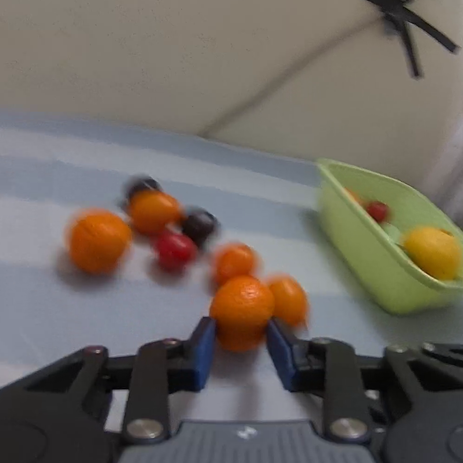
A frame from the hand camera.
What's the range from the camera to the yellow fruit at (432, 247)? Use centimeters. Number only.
27.2

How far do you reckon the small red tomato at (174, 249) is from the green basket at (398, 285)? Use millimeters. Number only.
160

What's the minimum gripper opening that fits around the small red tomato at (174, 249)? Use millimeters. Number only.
23

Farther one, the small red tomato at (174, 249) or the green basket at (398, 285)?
green basket

